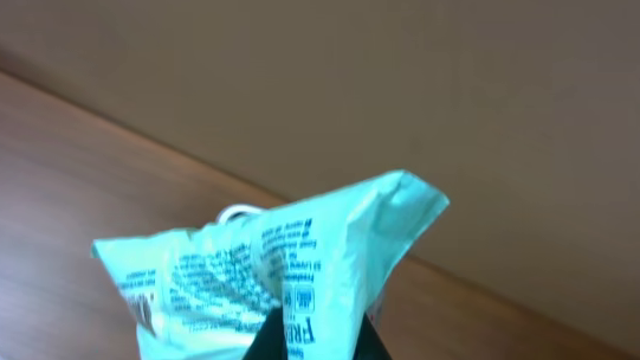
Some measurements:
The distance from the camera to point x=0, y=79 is 533 mm.
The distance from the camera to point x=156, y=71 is 439 mm.
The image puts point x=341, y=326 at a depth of 69 mm.
